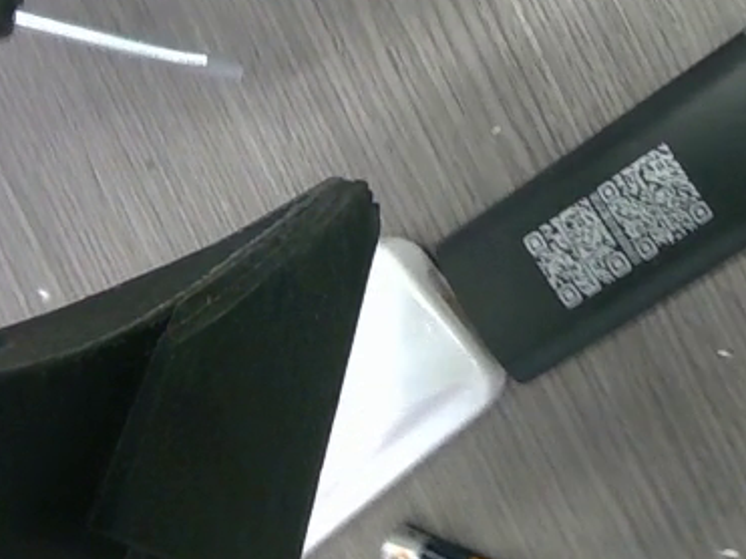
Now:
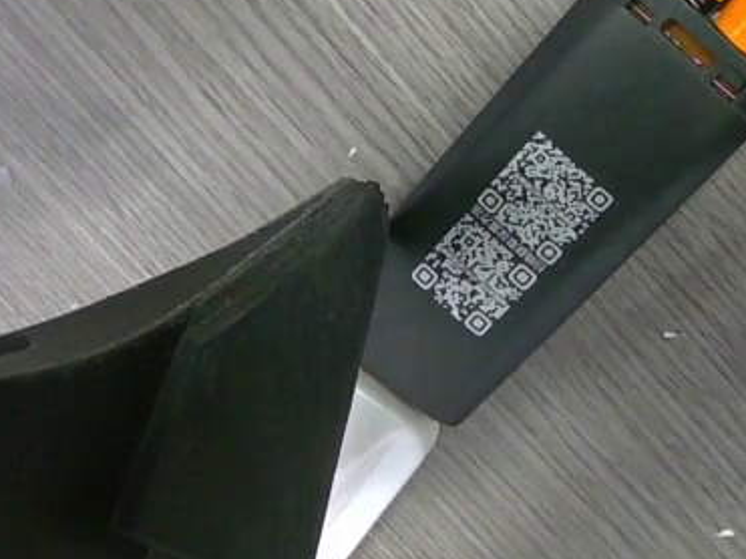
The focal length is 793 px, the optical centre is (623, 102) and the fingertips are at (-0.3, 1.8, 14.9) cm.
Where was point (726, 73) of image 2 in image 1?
out of view
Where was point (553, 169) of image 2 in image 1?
[668, 178]
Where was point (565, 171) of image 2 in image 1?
[677, 181]
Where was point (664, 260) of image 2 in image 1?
[736, 285]
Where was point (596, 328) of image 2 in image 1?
[661, 332]
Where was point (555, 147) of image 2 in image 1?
[675, 160]
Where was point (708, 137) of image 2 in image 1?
out of view
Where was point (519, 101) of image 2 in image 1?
[651, 116]
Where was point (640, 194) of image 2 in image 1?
[734, 216]
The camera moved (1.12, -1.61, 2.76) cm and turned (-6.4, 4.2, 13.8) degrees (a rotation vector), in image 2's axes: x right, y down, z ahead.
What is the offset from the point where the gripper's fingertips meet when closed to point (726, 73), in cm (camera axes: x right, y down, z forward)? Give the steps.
In image 1: out of view, so can't triangulate
Estimated depth ≈ 13.9 cm
Right of the camera = (x − centre x) × depth ÷ focal length = (726 − 623) × 13.9 ÷ 793 = 1.8 cm
Down from the camera = (y − centre y) × depth ÷ focal length = (73 − 102) × 13.9 ÷ 793 = -0.5 cm
Offset = (right, down, depth) − fingertips = (1.8, -0.5, 13.9) − (-0.3, 1.8, 14.9) = (2.1, -2.3, -1.0) cm
Is that point where the fingertips would close? no
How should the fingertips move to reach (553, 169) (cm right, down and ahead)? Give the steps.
In image 1: (668, 178)
Lens distortion: small
With the camera's turn undone = (668, 178) rotated by (6.4, -4.2, -13.8) degrees = (616, 84)
Shift in y = 84 − 169 = -85 px
Pixels from centre = 84 − 102 = -18 px
Depth = (focal length × move down − pixels from centre × move ahead) ÷ shift = (793 × (-1.61) − (-18) × 2.76) ÷ (-85) = (-1276.73 − (-49.68)) ÷ (-85) = -1227.05 ÷ (-85) = 14.4 cm
Right of the camera = (x − centre x) × depth ÷ focal length = (553 − 623) × 14.4 ÷ 793 = -1.3 cm
Down from the camera = (y − centre y) × depth ÷ focal length = (169 − 102) × 14.4 ÷ 793 = 1.2 cm
Offset = (right, down, depth) − fingertips = (-1.3, 1.2, 14.4) − (-0.3, 1.8, 14.9) = (-1.0, -0.6, -0.5) cm
Is that point where the fingertips would close? yes
